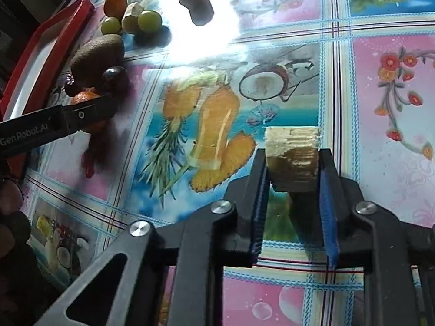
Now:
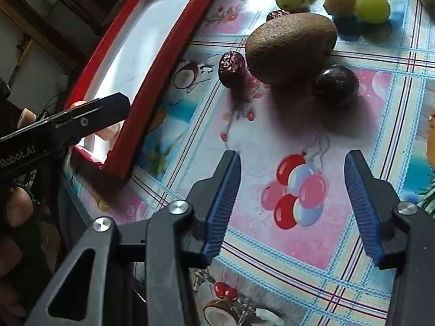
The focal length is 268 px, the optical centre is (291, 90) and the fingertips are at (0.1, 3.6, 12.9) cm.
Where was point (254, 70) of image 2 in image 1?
[74, 78]
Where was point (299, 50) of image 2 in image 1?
[95, 60]
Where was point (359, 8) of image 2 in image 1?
[139, 23]
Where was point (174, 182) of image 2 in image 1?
[45, 168]
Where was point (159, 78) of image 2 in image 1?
[37, 102]
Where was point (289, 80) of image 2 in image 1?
[94, 82]
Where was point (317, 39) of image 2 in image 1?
[104, 51]
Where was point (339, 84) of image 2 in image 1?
[108, 76]
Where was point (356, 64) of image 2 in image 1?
[136, 63]
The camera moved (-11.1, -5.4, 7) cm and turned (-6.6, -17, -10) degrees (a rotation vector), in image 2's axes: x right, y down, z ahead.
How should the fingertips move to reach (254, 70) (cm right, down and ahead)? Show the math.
Same point in image 1: (74, 78)
Lens distortion: too large to triangulate
Depth by eye ≈ 16.9 cm
Right of the camera = (x - centre x) * depth / focal length = (254 - 291) * 16.9 / 268 = -2.3 cm
Down from the camera = (y - centre y) * depth / focal length = (70 - 90) * 16.9 / 268 = -1.3 cm
From the fingertips = (right, down, depth) - fingertips = (-2.3, -1.3, 16.9) - (0.1, 3.6, 12.9) = (-2.4, -4.9, 4.0) cm
Would the fingertips close on that exact spot? no
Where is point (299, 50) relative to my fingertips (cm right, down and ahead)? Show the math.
Same point in image 1: (95, 60)
Lens distortion: too large to triangulate
Depth by eye ≈ 16.1 cm
Right of the camera = (x - centre x) * depth / focal length = (299 - 291) * 16.1 / 268 = 0.5 cm
Down from the camera = (y - centre y) * depth / focal length = (50 - 90) * 16.1 / 268 = -2.4 cm
From the fingertips = (right, down, depth) - fingertips = (0.5, -2.4, 16.1) - (0.1, 3.6, 12.9) = (0.4, -6.0, 3.2) cm
Would the fingertips close on that exact spot? no
